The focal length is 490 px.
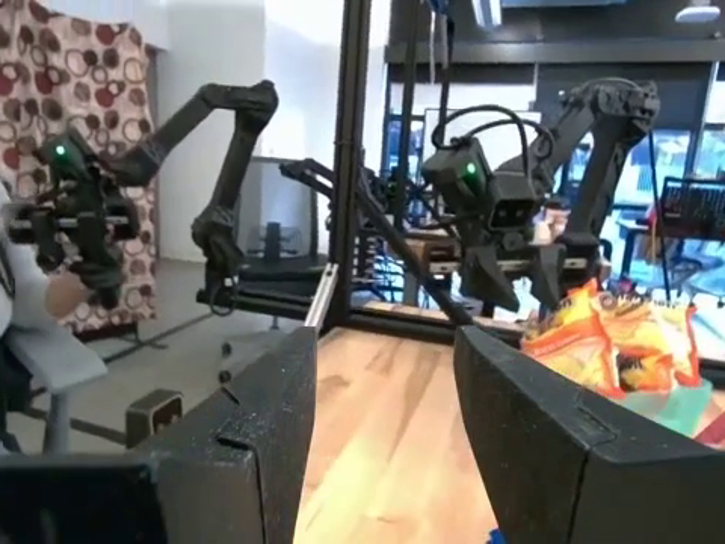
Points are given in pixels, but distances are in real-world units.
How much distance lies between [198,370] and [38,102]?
4.289 ft

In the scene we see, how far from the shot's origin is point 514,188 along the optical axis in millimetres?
516

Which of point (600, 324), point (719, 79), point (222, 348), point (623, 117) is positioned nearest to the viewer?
point (600, 324)

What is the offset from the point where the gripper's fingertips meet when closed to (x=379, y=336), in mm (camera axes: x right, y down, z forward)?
(19, 83, 673)

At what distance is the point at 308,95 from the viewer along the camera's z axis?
11.342 feet

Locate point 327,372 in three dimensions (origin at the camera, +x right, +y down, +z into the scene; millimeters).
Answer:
(-46, 129, 634)

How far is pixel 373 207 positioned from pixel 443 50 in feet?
9.143

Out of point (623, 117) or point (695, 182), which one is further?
point (695, 182)

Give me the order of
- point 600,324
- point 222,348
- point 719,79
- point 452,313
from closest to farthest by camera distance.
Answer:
point 600,324 < point 452,313 < point 222,348 < point 719,79

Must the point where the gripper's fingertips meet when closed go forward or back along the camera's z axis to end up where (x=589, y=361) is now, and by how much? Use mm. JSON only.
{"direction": "forward", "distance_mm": 387}

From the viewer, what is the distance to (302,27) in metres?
3.323

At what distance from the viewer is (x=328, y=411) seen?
1.743 feet

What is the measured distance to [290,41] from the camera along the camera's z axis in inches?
127.70

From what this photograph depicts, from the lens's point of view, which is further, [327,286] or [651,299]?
[327,286]

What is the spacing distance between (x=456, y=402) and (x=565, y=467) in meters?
0.527

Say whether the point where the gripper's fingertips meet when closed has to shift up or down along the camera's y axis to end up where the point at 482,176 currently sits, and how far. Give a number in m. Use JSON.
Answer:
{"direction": "up", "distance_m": 0.121}

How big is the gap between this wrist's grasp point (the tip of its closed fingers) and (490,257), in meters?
0.418

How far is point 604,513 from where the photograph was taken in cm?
5.8

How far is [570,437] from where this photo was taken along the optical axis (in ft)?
0.211

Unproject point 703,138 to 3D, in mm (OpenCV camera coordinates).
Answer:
(2364, -928, 3422)

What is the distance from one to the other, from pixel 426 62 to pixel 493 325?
8.531ft

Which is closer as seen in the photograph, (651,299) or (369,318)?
(651,299)

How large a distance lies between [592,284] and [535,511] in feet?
1.632

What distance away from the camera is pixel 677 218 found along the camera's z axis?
3.474 meters

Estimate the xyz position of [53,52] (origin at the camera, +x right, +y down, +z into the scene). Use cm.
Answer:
(-129.4, -92.1, 200.8)

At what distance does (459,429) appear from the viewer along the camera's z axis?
0.512 m

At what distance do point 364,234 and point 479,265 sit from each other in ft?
1.193
